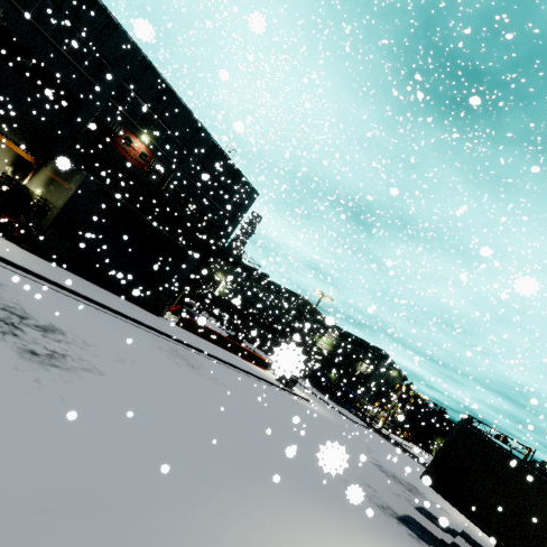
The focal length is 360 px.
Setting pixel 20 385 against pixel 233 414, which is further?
pixel 233 414

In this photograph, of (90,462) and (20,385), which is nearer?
(90,462)

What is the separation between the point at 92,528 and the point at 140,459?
221cm

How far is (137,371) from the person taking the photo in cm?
1123

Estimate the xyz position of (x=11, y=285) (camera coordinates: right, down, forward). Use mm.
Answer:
(-8659, 417, 11810)

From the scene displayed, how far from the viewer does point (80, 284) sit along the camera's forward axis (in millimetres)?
18046

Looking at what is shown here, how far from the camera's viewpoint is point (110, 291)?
21.8 m

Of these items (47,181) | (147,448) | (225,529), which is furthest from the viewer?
(47,181)

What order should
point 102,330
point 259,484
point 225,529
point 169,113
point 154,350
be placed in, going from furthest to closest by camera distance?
point 169,113, point 154,350, point 102,330, point 259,484, point 225,529

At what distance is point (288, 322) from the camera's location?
79.3 meters

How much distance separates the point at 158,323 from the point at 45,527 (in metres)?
18.4

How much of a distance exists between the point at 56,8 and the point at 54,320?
21.5 m

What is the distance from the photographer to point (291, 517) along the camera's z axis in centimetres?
796

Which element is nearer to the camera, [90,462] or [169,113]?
[90,462]

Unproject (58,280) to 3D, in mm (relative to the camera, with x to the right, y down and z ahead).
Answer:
(-9398, 356, 15641)

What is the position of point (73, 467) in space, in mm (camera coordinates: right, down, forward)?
(-2920, 2844, 5097)

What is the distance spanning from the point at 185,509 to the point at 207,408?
6.37m

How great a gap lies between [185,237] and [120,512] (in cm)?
3021

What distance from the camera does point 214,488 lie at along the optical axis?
23.2ft

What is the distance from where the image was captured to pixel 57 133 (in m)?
24.2

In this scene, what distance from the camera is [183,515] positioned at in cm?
561

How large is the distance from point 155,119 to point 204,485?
28.0 meters

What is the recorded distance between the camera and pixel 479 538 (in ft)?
61.7
